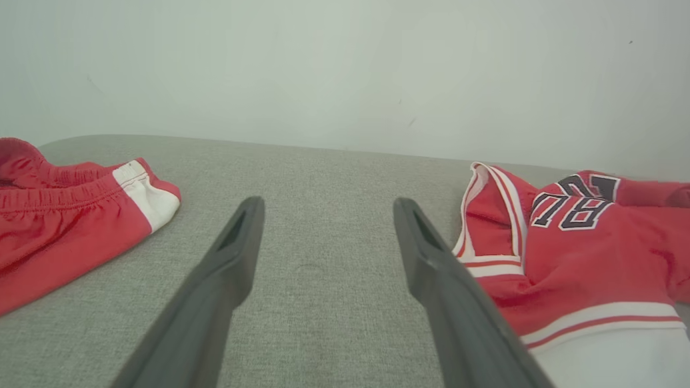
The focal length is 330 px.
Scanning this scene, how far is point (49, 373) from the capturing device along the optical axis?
0.155m

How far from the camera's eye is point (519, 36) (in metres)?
0.597

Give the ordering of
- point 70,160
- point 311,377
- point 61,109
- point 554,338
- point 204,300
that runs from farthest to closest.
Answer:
point 61,109, point 70,160, point 554,338, point 311,377, point 204,300

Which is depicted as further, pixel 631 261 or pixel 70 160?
pixel 70 160

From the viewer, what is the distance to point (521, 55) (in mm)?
612

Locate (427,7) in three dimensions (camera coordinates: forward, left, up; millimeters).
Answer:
(553, -137, 315)

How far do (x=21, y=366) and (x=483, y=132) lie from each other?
72.8cm

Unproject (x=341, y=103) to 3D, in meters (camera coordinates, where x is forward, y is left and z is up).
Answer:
(0.610, 0.008, 0.170)

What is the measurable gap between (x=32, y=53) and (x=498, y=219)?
2.449ft

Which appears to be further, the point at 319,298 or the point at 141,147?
the point at 141,147

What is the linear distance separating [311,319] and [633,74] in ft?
2.638

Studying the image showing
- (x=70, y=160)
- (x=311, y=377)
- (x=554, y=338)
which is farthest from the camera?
(x=70, y=160)

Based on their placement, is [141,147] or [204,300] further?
[141,147]

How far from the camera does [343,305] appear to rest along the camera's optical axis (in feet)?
0.732

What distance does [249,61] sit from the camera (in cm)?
55.1

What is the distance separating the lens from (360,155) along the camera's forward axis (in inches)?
17.86

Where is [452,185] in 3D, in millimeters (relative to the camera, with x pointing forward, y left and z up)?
(395, -127, 10)

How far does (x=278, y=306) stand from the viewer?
21.4 cm

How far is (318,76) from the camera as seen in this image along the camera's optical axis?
581mm

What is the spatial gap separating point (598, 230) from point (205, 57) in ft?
1.908

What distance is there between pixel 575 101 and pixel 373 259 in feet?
2.102

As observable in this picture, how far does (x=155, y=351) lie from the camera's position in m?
0.057

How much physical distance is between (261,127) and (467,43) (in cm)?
40.2
